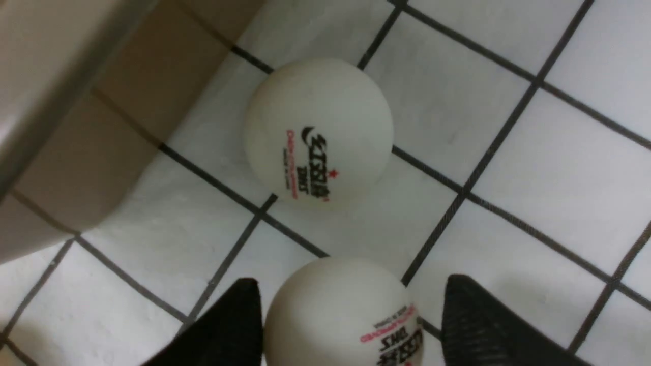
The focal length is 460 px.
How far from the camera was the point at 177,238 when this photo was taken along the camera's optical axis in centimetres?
14.2

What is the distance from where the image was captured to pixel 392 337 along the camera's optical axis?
0.099 meters

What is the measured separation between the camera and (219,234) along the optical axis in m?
0.140

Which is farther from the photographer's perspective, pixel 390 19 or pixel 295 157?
pixel 390 19

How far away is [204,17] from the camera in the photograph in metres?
0.105

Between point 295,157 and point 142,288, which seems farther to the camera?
point 142,288

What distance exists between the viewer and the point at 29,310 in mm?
145

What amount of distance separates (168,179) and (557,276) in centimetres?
11.7

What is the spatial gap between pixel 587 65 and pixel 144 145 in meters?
0.126

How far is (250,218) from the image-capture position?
0.457 feet

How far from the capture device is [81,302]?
0.469ft

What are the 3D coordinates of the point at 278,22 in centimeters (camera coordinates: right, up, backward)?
(-1.8, 5.4, -14.6)

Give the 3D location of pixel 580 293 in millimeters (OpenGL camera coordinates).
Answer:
(66, -28, -125)

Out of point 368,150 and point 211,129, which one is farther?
point 211,129

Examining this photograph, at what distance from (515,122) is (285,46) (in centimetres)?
7.3

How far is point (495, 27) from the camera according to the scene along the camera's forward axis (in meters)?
0.138

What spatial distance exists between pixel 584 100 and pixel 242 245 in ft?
0.352

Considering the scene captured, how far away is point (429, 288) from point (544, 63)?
0.073 metres

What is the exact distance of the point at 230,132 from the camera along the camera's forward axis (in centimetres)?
14.3

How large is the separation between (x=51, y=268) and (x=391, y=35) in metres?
0.129

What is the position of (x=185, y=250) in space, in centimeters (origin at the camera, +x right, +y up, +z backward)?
(-4.6, -1.8, -14.1)
